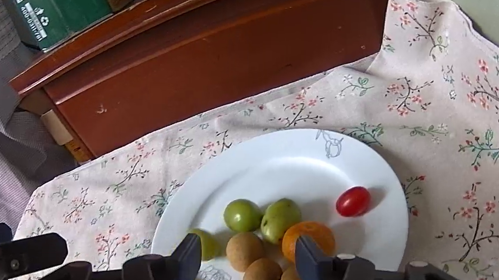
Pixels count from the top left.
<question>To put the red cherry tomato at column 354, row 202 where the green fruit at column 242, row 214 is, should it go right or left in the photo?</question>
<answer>left</answer>
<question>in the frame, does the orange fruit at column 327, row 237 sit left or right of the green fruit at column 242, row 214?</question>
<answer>right</answer>
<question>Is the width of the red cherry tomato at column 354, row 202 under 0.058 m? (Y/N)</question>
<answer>Y</answer>
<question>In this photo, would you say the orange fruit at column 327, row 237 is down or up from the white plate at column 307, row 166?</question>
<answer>down</answer>
